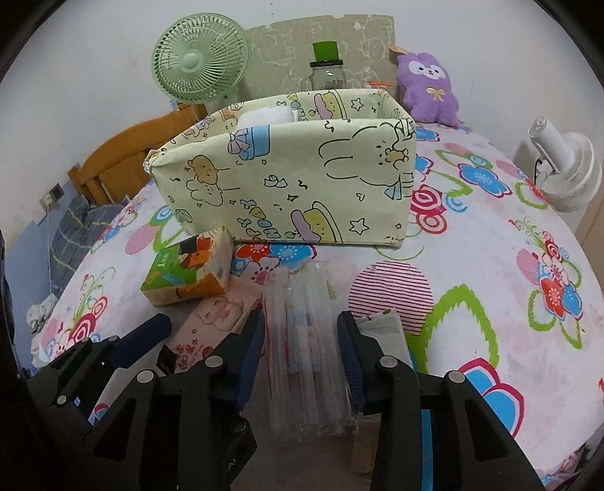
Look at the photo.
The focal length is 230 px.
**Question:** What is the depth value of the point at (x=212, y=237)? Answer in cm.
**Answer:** 17.2 cm

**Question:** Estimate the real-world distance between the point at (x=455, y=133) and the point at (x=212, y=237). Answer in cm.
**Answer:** 47.8 cm

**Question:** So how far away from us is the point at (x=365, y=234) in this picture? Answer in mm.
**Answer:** 160 mm

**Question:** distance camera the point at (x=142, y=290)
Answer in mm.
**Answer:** 149 mm

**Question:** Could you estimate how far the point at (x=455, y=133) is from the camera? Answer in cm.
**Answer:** 34.1 cm

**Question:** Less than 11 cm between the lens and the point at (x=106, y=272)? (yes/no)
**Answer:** no

